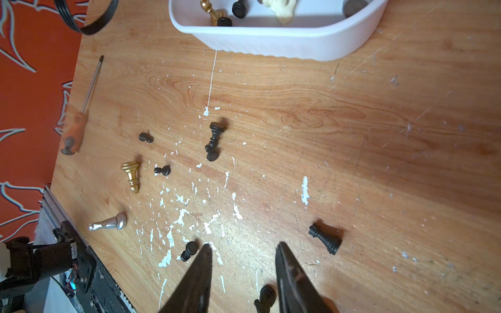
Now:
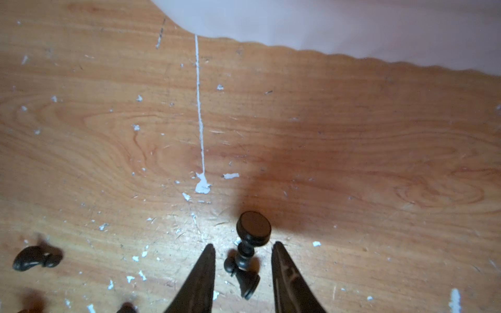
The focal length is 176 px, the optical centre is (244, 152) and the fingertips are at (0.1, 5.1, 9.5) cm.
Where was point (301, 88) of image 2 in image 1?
[249, 70]
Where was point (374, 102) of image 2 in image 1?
[276, 76]
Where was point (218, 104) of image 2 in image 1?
[218, 77]
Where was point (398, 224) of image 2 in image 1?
[281, 136]
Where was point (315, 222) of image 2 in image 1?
[245, 132]
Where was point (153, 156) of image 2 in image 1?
[192, 99]
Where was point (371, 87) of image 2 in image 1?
[276, 69]
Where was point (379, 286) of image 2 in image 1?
[268, 169]
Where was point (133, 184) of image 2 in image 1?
[183, 110]
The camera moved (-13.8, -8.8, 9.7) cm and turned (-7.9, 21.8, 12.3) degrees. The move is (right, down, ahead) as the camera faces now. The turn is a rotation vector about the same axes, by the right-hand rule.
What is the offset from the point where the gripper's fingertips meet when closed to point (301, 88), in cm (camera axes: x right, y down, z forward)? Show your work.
Same point in image 1: (249, 70)
Lens distortion: small
Corrected for the turn = (249, 70) rotated by (7.9, -21.8, -12.3) degrees = (153, 38)
Parallax in x = 153 − 301 = -148 px
Pixels from centre = 153 − 244 = -91 px
Depth = (focal length × move right − pixels from centre × move ahead) / parallax = (176 × (-13.8) − (-91) × 9.7) / (-148) = (-2428.8 − (-882.7)) / (-148) = -1546.1 / (-148) = 10.4 cm
Right of the camera ≈ 3.4 cm
Down from the camera ≈ -3.6 cm
Offset = (right, down, depth) − fingertips = (3.4, -3.6, 10.4) − (0.1, 5.1, 9.5) = (3.3, -8.7, 0.9) cm
Would closing now pinch that exact spot? no
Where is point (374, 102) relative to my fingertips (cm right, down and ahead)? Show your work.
Same point in image 1: (276, 76)
Lens distortion: small
Corrected for the turn = (276, 76) rotated by (7.9, -21.8, -12.3) degrees = (187, 45)
Parallax in x = 187 − 374 = -187 px
Pixels from centre = 187 − 244 = -57 px
Depth = (focal length × move right − pixels from centre × move ahead) / parallax = (176 × (-13.8) − (-57) × 9.7) / (-187) = (-2428.8 − (-552.9)) / (-187) = -1875.9 / (-187) = 10.0 cm
Right of the camera ≈ 7.4 cm
Down from the camera ≈ -2.7 cm
Offset = (right, down, depth) − fingertips = (7.4, -2.7, 10.0) − (0.1, 5.1, 9.5) = (7.3, -7.8, 0.5) cm
Would closing now pinch that exact spot? no
